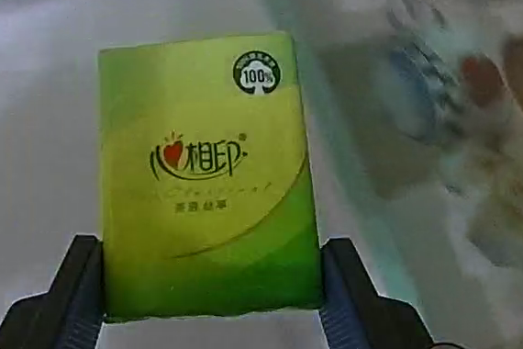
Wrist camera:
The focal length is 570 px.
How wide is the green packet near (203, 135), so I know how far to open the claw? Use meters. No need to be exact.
I'd estimate 0.04 m.

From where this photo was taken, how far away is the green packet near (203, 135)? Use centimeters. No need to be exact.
Its depth is about 12 cm.

